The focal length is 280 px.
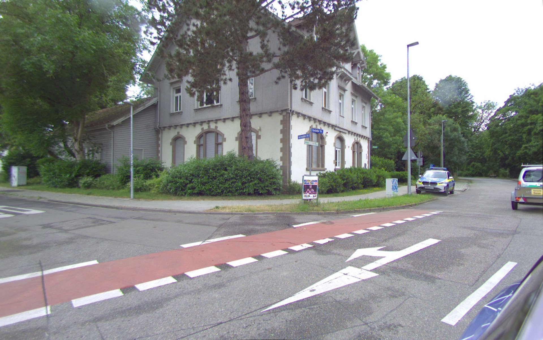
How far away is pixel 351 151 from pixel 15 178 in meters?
27.9

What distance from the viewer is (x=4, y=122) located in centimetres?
2031

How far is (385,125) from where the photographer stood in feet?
121

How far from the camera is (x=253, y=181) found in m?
13.5

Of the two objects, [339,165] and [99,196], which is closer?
[99,196]

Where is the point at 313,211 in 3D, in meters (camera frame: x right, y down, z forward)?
(1.66, 1.55, 10.20)

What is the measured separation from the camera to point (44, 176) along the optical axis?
65.2 feet

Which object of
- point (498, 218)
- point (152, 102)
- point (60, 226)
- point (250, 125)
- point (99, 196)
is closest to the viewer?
point (60, 226)

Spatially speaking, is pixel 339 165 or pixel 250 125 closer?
pixel 250 125

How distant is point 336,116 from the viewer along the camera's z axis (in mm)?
21927

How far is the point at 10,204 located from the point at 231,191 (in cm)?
985

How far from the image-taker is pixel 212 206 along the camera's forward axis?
36.5 ft

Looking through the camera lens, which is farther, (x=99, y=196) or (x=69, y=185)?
(x=69, y=185)

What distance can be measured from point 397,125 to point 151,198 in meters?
32.8

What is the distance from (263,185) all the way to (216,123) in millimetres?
7867

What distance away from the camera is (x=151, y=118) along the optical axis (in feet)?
77.4

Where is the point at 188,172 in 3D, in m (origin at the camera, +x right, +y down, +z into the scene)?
(-3.88, 0.27, 13.67)

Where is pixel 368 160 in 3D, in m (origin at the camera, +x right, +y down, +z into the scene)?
(10.54, -0.60, 29.27)

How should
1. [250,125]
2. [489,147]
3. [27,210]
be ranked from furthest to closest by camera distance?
1. [489,147]
2. [250,125]
3. [27,210]

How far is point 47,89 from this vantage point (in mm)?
17418

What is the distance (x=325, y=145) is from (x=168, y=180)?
11.5 m

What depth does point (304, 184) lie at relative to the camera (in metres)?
10.7

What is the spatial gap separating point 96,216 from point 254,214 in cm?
525
